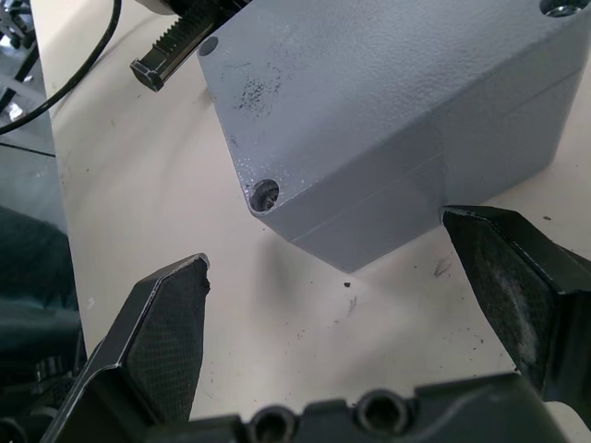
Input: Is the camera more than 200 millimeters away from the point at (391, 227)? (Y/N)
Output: N
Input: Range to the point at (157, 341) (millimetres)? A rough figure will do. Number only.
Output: 71
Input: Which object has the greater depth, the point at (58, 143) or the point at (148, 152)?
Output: point at (58, 143)
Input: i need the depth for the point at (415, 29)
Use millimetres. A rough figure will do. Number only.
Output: 77
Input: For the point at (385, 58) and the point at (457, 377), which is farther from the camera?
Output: point at (457, 377)
